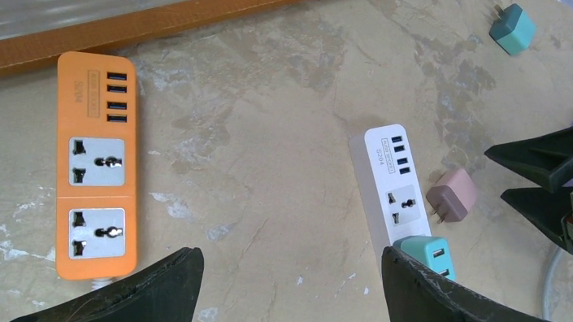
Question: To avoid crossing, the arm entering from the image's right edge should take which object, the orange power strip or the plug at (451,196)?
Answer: the plug

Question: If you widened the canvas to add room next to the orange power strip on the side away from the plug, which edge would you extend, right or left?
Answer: left

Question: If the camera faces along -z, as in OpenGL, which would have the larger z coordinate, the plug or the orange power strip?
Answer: the orange power strip

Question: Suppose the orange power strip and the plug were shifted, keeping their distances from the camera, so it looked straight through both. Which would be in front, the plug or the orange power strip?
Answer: the orange power strip

